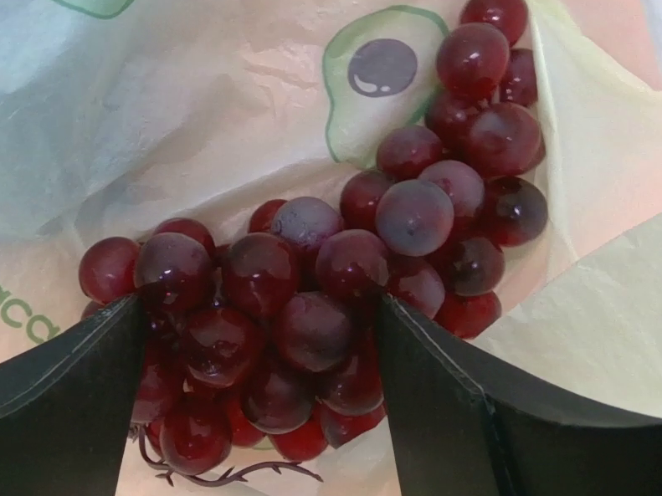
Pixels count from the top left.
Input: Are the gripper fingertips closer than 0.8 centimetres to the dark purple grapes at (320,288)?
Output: no
